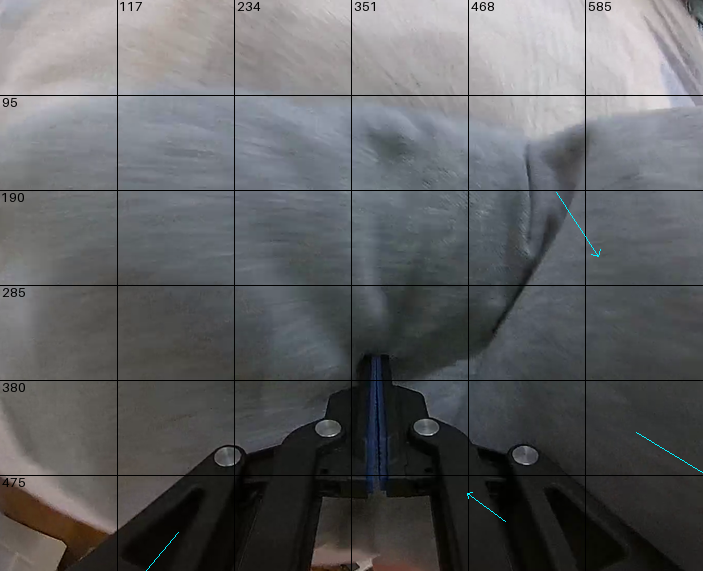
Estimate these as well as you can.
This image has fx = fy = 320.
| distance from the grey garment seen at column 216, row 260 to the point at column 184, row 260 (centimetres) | 1.0 |
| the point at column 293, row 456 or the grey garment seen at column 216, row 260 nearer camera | point at column 293, row 456 |
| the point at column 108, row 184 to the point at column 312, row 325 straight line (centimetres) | 8.2 |
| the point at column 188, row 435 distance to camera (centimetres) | 9.6 |
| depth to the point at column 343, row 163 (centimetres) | 9.7 |
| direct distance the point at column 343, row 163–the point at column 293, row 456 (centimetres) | 8.5 |
